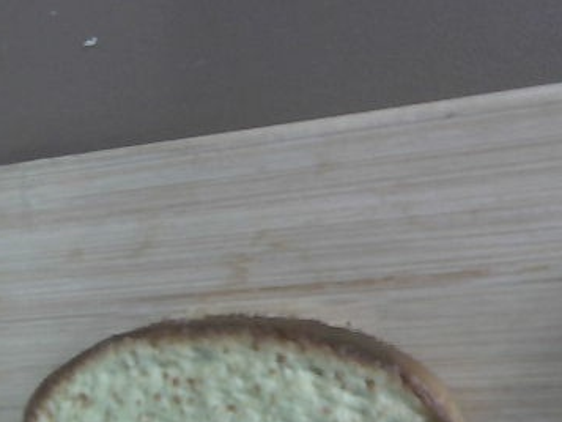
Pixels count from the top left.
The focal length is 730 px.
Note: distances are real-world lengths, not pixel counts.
1. distance from pixel (466, 222) to pixel (290, 136)? Use a full sentence.
The direct distance between pixel (466, 222) and pixel (290, 136) works out to 46 mm.
2. Work out how much farther pixel (156, 24) lies from the camera than pixel (485, 355) does. Use a full sentence.
Along the optical axis, pixel (156, 24) is offset behind pixel (485, 355) by 48 mm.
3. Distance of pixel (96, 270) from the lens? Tell me briefly.
The range from the camera to pixel (96, 270) is 191 mm.
4. Give me the range from the camera to pixel (290, 136). Tell me briefly.
Along the camera's viewing axis, pixel (290, 136) is 173 mm out.
5. how far is pixel (433, 68) from pixel (156, 24) in real life
Use a full sentence.
The segment joining pixel (156, 24) and pixel (433, 68) has a length of 79 mm.
